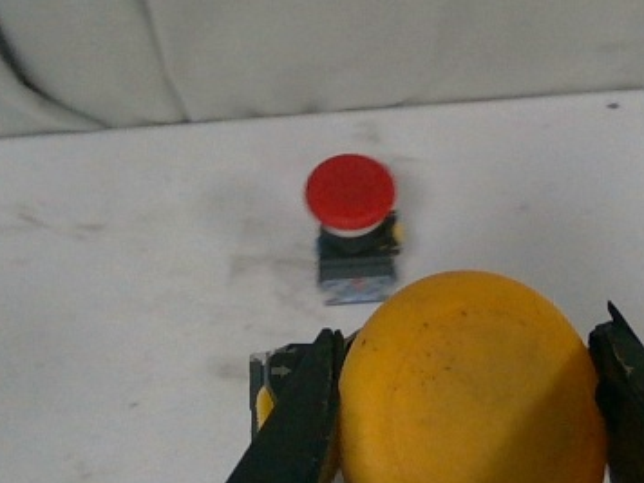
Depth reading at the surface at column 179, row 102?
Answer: 39.9 centimeters.
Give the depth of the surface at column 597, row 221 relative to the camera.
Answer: 36.4 centimeters.
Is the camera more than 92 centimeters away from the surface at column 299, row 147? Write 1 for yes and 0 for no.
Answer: 0
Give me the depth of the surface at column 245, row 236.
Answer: 37.6 centimeters.
